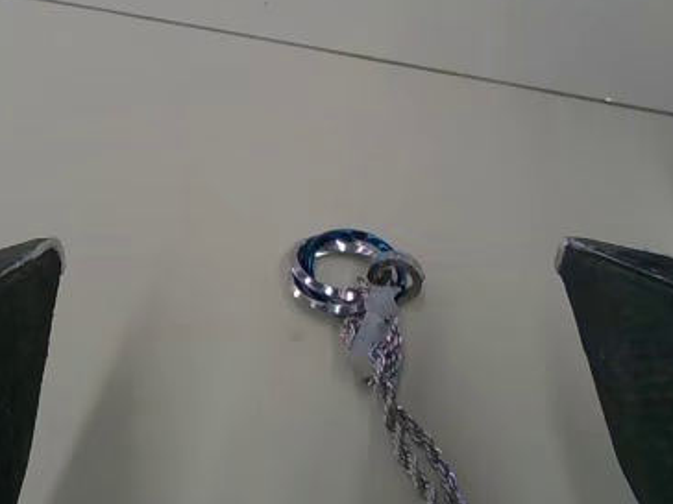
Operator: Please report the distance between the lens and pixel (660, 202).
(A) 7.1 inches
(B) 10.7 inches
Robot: A
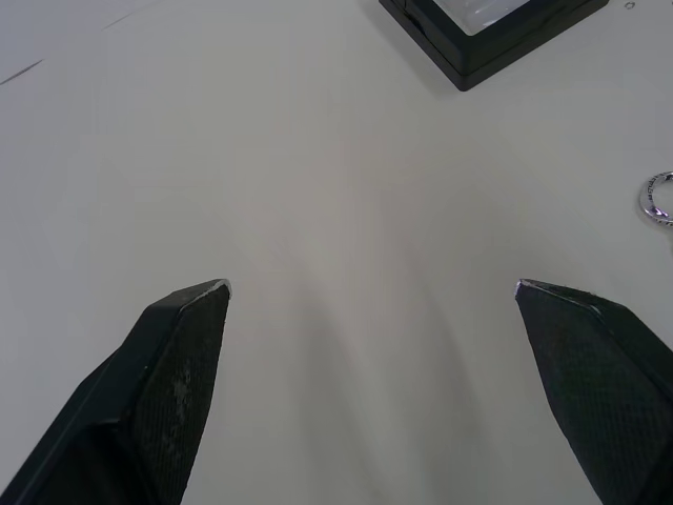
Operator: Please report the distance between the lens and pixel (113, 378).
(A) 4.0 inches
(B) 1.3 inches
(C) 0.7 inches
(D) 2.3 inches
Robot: D
